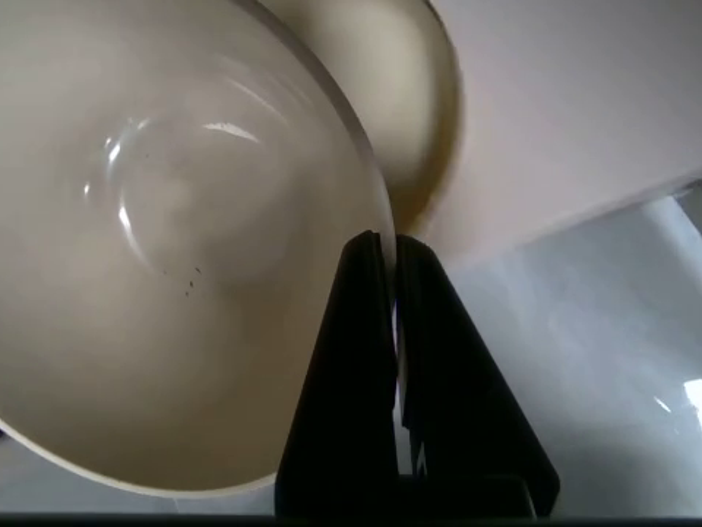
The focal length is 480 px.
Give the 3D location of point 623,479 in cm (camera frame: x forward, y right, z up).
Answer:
(56.4, 32.4, -25.6)

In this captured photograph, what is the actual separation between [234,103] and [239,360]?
0.309 feet

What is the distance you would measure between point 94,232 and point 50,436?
76 mm

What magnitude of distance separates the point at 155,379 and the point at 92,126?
0.10m

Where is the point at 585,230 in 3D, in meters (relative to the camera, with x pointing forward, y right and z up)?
(0.563, 0.277, 0.039)

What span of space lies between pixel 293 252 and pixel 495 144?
0.34 m

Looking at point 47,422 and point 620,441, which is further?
point 620,441

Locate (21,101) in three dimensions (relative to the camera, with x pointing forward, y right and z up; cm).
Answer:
(15.8, -11.0, 5.4)

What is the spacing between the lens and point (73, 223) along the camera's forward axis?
0.598 feet

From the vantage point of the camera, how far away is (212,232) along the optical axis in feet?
0.61

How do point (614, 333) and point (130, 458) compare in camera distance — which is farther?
point (614, 333)

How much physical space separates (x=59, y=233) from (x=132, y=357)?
0.06 m

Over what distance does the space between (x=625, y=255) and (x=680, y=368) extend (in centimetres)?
13.9

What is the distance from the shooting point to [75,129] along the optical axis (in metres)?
0.17

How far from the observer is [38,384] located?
161mm

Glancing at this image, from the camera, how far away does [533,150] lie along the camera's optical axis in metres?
0.44

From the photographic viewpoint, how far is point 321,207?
16.5cm

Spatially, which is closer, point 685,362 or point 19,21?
point 19,21

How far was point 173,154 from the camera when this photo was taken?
0.598ft

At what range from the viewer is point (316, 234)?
0.562ft

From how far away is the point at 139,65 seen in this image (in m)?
0.16
